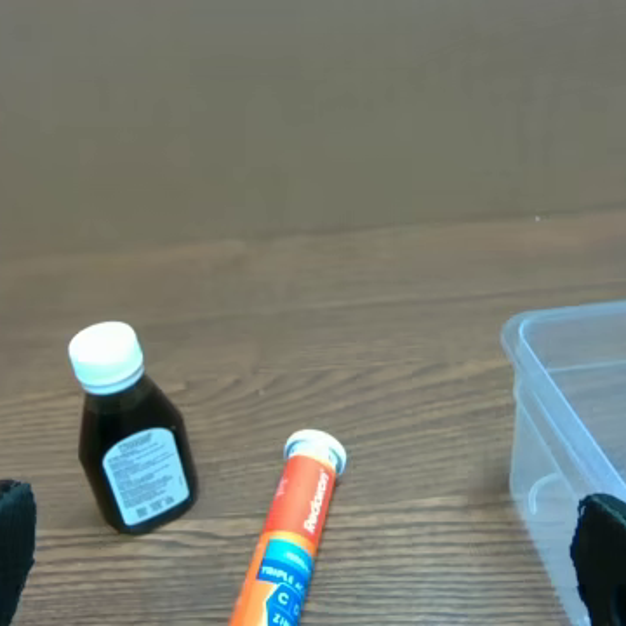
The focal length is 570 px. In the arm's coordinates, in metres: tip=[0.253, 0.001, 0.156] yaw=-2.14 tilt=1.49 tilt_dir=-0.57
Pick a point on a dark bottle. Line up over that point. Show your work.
Dark bottle: at (136, 454)
Going straight down, the gripper lands: below the picture
Error right in the picture ≈ -0.086 m
Error up in the picture ≈ 0.133 m
Picture right, in the arm's axes = (cos(yaw), sin(yaw)) = (cos(-2.14), sin(-2.14)) = (-0.539, -0.842)
Picture up, in the arm's axes = (-sin(yaw), cos(yaw)) = (0.842, -0.539)
Move = error right * picture right + error up * picture up = -0.086 * (-0.539, -0.842) + 0.133 * (0.842, -0.539) = (0.158, 0.001) m
Target = tip + move = (0.253, 0.001) + (0.158, 0.001) = (0.411, 0.002) m
Distance to move = sqrt(0.158^2 + 0.001^2) = 0.158 m
Already lined up (within 0.02 m)? 0.158 >= 0.02, so no
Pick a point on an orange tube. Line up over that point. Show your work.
Orange tube: at (279, 572)
Going straight down, the gripper lands: below the picture
Error right in the picture ≈ -0.018 m
Error up in the picture ≈ 0.084 m
Picture right, in the arm's axes = (cos(yaw), sin(yaw)) = (cos(-2.14), sin(-2.14)) = (-0.539, -0.842)
Picture up, in the arm's axes = (-sin(yaw), cos(yaw)) = (0.842, -0.539)
Move = error right * picture right + error up * picture up = -0.018 * (-0.539, -0.842) + 0.084 * (0.842, -0.539) = (0.080, -0.030) m
Target = tip + move = (0.253, 0.001) + (0.080, -0.030) = (0.333, -0.029) m
Distance to move = sqrt(0.080^2 + (-0.030)^2) = 0.085 m
Already lined up (within 0.02 m)? 0.085 >= 0.02, so no
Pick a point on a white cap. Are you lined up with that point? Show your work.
White cap: at (105, 353)
Going straight down, the gripper lands: below the picture
Error right in the picture ≈ -0.091 m
Error up in the picture ≈ 0.142 m
Picture right, in the arm's axes = (cos(yaw), sin(yaw)) = (cos(-2.14), sin(-2.14)) = (-0.539, -0.842)
Picture up, in the arm's axes = (-sin(yaw), cos(yaw)) = (0.842, -0.539)
Move = error right * picture right + error up * picture up = -0.091 * (-0.539, -0.842) + 0.142 * (0.842, -0.539) = (0.169, 0.000) m
Target = tip + move = (0.253, 0.001) + (0.169, 0.000) = (0.422, 0.001) m
Distance to move = sqrt(0.169^2 + 0.000^2) = 0.169 m
Lined up (within 0.02 m)? 0.169 >= 0.02, so no
